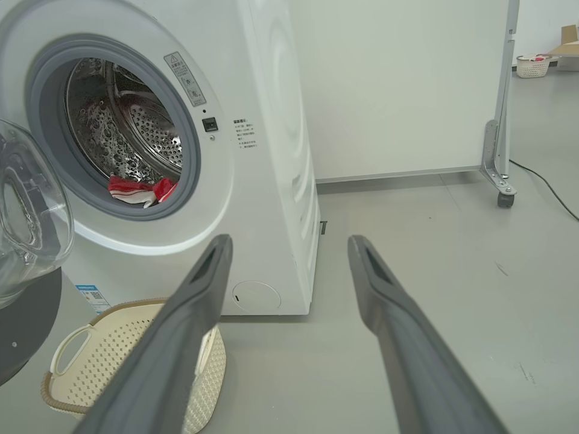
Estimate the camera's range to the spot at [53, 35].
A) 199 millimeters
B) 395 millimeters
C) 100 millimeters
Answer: B
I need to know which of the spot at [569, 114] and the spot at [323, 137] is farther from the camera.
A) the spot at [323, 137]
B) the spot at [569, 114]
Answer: B
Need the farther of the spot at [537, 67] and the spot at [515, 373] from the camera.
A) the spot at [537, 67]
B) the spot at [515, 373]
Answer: A
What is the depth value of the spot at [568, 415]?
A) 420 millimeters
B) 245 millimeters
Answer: A
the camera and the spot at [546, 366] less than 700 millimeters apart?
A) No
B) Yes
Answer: B
